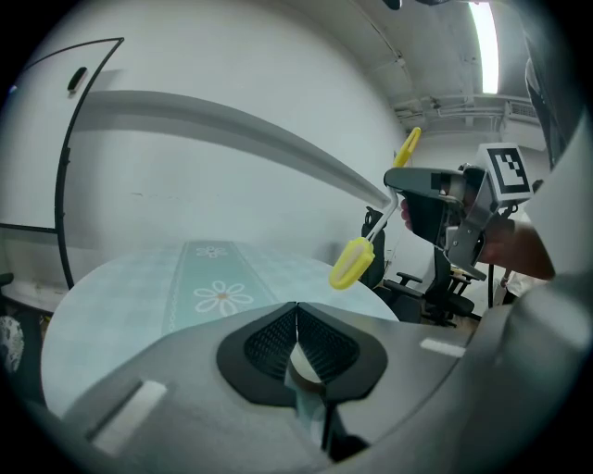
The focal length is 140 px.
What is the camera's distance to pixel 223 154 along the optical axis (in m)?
0.76

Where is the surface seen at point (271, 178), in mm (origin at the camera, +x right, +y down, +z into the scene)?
(-194, -413, 984)

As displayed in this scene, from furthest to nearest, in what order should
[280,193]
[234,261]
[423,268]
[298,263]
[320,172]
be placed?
[423,268] > [320,172] > [280,193] > [298,263] > [234,261]

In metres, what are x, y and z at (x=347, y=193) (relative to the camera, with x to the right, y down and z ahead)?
(0.580, -0.460, 1.520)

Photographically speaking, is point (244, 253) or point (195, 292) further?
point (244, 253)

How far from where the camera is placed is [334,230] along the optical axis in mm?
1497

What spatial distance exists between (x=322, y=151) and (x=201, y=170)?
888 millimetres

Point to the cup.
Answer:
(302, 363)

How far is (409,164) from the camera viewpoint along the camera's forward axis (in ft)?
7.80

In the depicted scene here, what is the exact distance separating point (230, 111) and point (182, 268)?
34.01 inches

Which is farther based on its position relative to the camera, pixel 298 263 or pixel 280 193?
pixel 280 193

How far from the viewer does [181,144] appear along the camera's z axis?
0.60 m

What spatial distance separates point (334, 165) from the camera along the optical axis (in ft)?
4.09

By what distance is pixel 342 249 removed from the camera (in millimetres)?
1652

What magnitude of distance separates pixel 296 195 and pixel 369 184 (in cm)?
102.9

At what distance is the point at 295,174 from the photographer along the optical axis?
3.587 ft

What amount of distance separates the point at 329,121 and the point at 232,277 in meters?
1.33

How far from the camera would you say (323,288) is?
51.1cm
